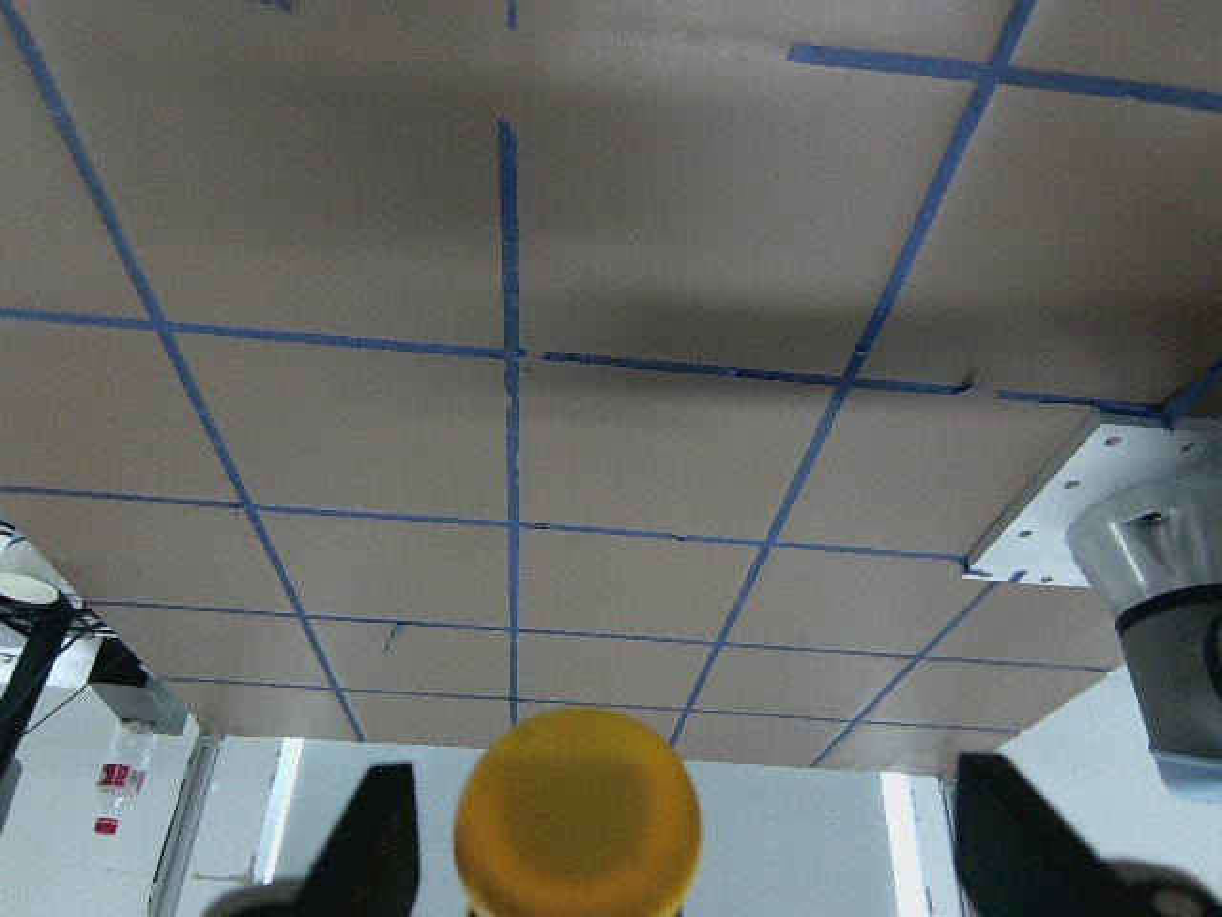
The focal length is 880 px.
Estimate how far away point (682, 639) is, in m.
1.03
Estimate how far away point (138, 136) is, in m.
0.48
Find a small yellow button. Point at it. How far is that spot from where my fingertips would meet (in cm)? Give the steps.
Where the fingertips would meet: at (681, 784), depth: about 16.0 cm
Small yellow button: at (579, 810), depth: about 13.5 cm
Forward = object depth - fingertip depth = 13.5 - 16.0 = -2.5 cm
Right of the fingertips: about -1.7 cm
Down from the fingertips: about -0.5 cm
Total distance = sqrt(forward^2 + right^2 + down^2) = sqrt((-2.5)^2 + (-1.7)^2 + (-0.5)^2) = 3.1 cm
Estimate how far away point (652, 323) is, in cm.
59.1
